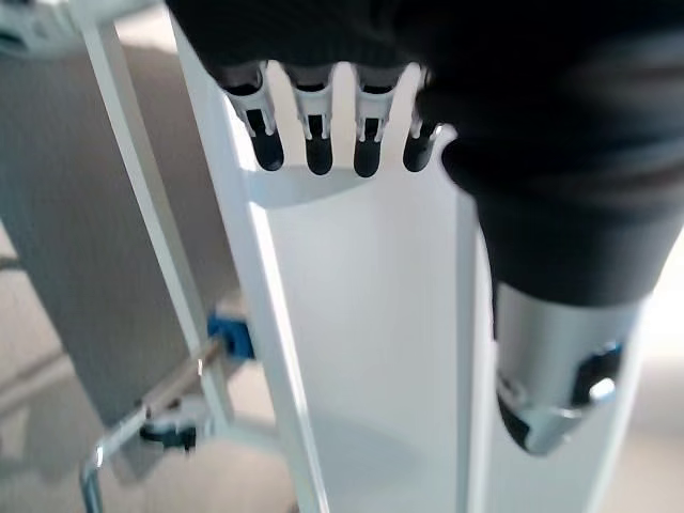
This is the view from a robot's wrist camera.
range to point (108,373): 0.535 metres
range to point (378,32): 0.056 metres
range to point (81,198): 0.497 metres
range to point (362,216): 0.177 metres
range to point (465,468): 0.207 metres
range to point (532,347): 0.067 metres
